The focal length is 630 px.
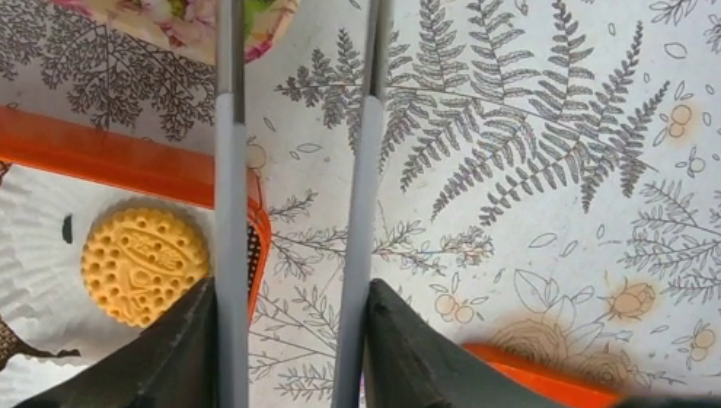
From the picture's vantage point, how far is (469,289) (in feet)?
0.915

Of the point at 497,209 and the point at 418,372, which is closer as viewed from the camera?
the point at 418,372

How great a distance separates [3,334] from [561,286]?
235 millimetres

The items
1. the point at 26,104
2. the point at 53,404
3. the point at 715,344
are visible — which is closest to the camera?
the point at 53,404

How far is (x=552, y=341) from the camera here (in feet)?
0.967

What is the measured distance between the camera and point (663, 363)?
1.017 feet

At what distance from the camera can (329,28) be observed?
0.778ft

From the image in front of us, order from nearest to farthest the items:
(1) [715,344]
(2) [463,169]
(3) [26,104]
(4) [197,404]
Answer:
(4) [197,404] < (3) [26,104] < (2) [463,169] < (1) [715,344]

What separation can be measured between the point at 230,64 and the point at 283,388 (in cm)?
17.7

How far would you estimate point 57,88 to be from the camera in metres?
0.223

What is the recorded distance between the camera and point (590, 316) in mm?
295

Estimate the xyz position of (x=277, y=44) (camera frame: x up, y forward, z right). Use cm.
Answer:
(6.0, 23.5, -3.2)

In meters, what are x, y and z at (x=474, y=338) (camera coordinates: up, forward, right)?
(-0.060, 0.286, 0.050)

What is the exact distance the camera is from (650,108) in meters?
0.272

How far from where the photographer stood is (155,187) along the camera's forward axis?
18.3 cm

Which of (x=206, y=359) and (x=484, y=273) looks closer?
(x=206, y=359)

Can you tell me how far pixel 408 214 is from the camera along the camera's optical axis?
0.264 meters

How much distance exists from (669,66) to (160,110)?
0.670 ft

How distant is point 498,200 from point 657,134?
0.236ft

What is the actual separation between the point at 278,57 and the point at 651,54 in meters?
0.150

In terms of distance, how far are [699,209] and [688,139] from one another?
33 millimetres

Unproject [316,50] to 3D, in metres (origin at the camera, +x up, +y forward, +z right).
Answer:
(0.058, 0.238, -0.017)
